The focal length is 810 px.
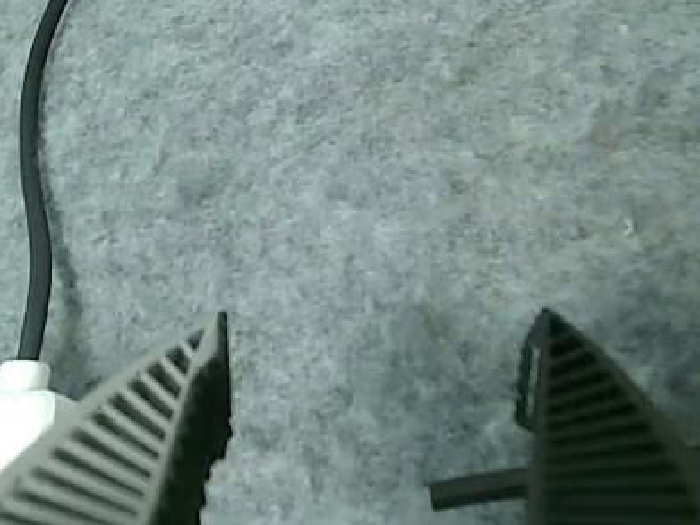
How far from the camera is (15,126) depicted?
24.0cm

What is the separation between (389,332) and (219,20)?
0.110 m

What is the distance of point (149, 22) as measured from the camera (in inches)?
9.40

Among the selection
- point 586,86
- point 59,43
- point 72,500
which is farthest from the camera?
point 59,43

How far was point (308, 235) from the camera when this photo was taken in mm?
195

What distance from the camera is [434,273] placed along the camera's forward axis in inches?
7.21

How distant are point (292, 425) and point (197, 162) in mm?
76

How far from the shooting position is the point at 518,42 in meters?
0.199

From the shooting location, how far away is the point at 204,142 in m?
0.215

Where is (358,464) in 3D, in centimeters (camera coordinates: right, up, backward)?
(0.2, -4.2, -17.2)

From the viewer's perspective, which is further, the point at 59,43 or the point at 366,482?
the point at 59,43

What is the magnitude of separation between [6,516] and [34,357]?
0.373 feet

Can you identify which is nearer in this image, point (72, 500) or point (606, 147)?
point (72, 500)

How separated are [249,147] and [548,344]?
0.384 ft

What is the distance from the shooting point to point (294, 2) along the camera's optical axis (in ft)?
0.737

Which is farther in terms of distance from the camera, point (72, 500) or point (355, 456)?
point (355, 456)

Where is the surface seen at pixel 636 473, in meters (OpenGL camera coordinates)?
(0.031, -0.023, -0.091)

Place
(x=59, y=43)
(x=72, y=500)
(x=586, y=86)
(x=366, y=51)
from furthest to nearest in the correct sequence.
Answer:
(x=59, y=43) > (x=366, y=51) > (x=586, y=86) > (x=72, y=500)

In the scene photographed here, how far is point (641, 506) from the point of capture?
0.086 metres

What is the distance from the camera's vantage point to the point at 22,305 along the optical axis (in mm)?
213

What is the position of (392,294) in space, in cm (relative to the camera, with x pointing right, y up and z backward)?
(1.0, -0.7, -18.4)

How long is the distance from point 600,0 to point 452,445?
0.366ft

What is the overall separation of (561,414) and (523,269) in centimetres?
7.9
